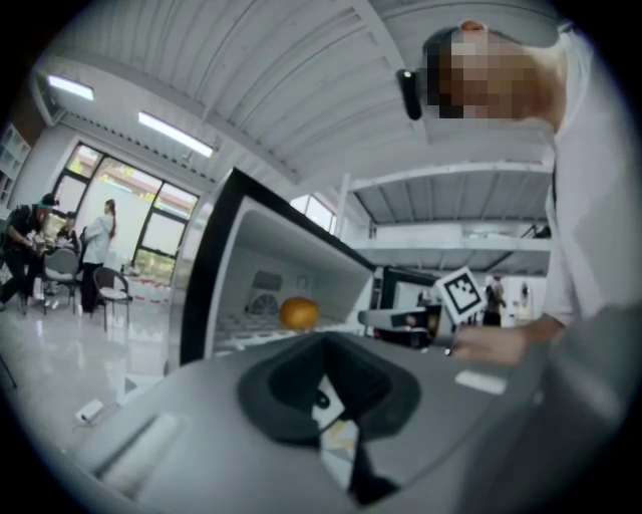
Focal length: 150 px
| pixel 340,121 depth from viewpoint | 1.34 m |
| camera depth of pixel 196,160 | 2.06 m |
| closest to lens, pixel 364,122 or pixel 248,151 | pixel 364,122 |
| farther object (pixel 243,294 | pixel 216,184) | pixel 216,184 |
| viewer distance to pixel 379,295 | 0.39 m |
